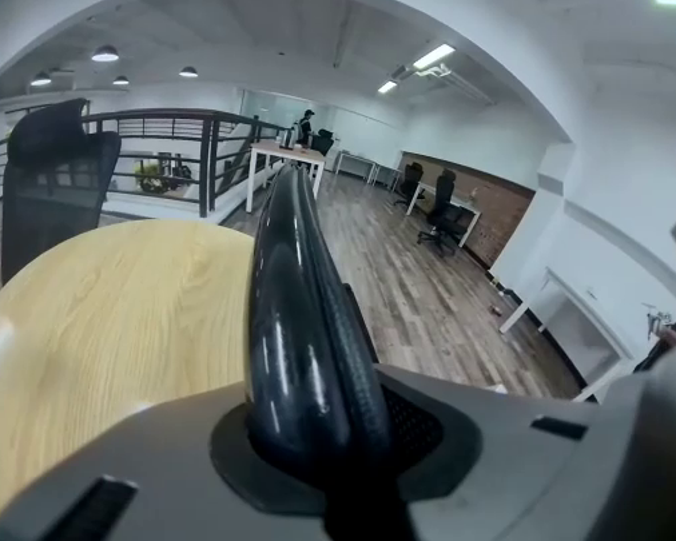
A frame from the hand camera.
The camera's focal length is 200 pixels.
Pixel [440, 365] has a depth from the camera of 1.24 m.
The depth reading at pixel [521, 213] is 2.42 m.
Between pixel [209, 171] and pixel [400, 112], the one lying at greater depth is pixel [400, 112].
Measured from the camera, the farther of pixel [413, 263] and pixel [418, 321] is pixel [413, 263].
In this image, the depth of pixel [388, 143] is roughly 5.73 m.
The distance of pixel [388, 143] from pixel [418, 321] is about 6.21 m.
